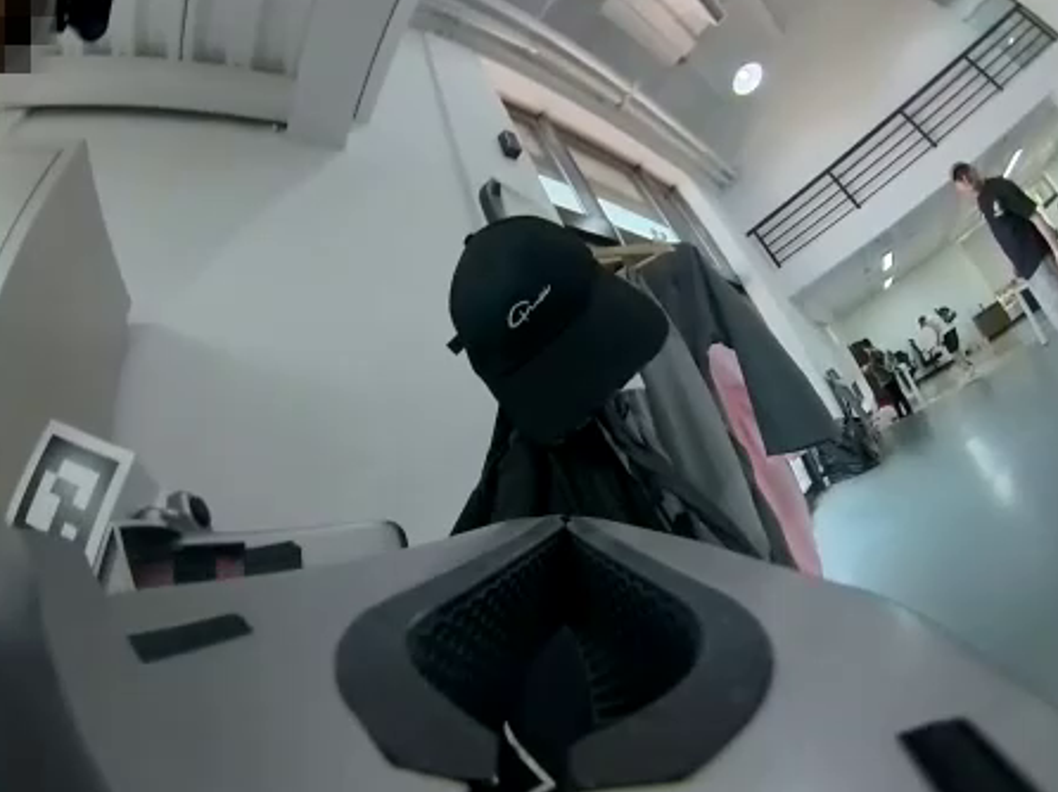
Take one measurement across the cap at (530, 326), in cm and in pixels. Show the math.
Actual size ≈ 15.1 cm
Opposite edges: (479, 374), (599, 263)
Apparent size = √((599 − 479)² + (374 − 263)²) = 163 px
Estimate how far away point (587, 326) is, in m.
0.293
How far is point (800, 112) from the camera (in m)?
4.473
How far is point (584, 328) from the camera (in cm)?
29.3
